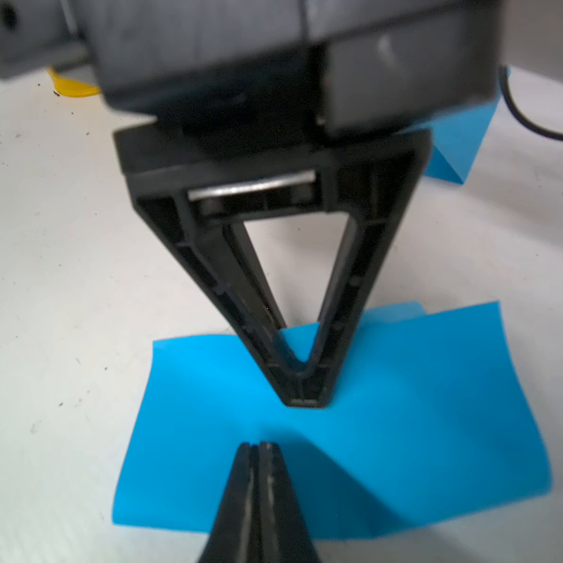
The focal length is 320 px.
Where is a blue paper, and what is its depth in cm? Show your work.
Position in the image: (422, 448)
Opposite edges: (125, 461), (525, 398)
Size in the image = sqrt((525 - 125)**2 + (461 - 398)**2) = 405 px
Actual size ~ 13.0 cm
Distance from the camera = focal length * actual size / size in the image = 320 * 13.0 / 405 = 10.3 cm
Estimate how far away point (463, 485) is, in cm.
9.0
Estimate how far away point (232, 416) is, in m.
0.11
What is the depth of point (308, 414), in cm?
10.6
